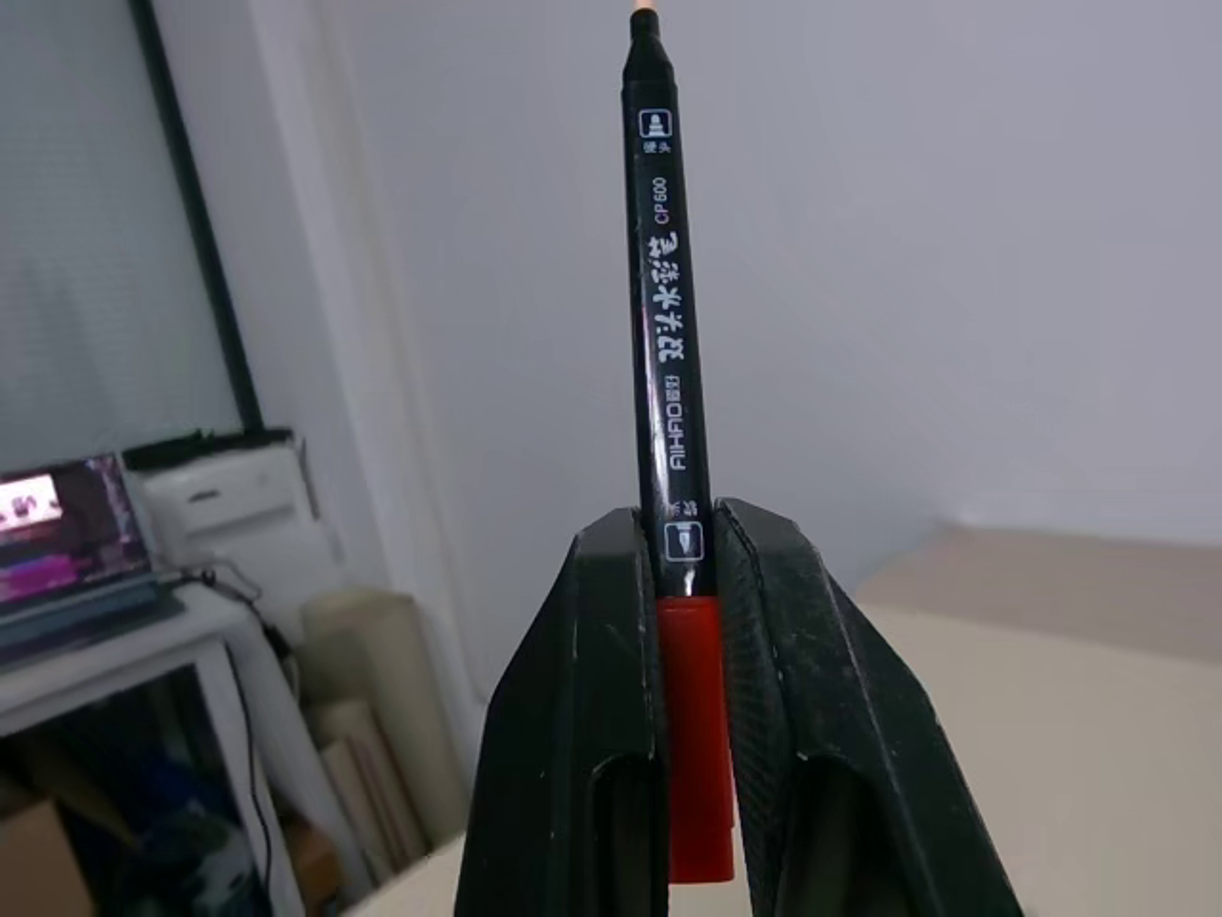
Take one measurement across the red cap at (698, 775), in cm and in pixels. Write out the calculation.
True size ≈ 3.1 cm
Endpoints: (689, 599), (704, 881)
Apparent size = √((704 − 689)² + (881 − 599)²) = 282 px
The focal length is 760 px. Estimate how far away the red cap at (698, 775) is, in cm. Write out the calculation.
Distance from the camera = focal length × true size / apparent size = 760 × 3.1 / 282 = 8.4 cm
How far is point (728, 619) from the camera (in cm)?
8.2
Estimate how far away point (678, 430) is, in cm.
9.9
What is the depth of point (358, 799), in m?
1.190
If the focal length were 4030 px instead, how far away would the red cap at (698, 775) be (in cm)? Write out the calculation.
Distance from the camera = focal length × true size / apparent size = 4030 × 3.1 / 282 = 44.3 cm
